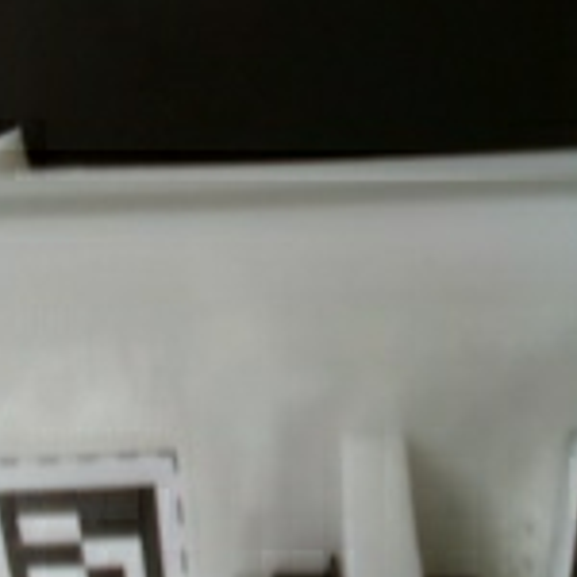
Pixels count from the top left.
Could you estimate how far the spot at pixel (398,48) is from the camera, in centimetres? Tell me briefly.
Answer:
It's roughly 11.9 centimeters from the lens.
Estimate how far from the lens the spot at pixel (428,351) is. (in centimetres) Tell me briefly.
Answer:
The depth is 7.1 centimeters.
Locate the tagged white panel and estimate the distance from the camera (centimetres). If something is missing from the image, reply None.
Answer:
(317,336), 7.1 centimeters
